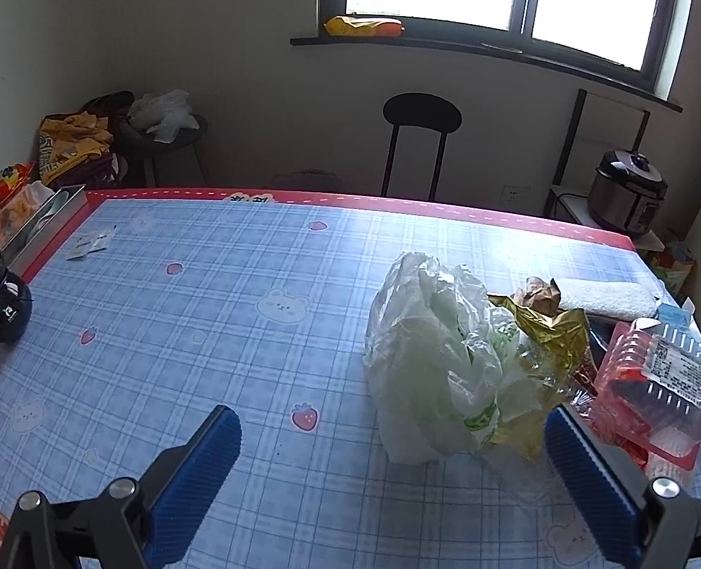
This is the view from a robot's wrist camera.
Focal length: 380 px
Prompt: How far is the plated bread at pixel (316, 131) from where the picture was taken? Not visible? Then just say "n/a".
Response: n/a

Prompt: Do you see a crumpled white plastic bag anywhere? Return a boolean.
Response: true

Prompt: Is a desk in the frame? Return a boolean.
Response: true

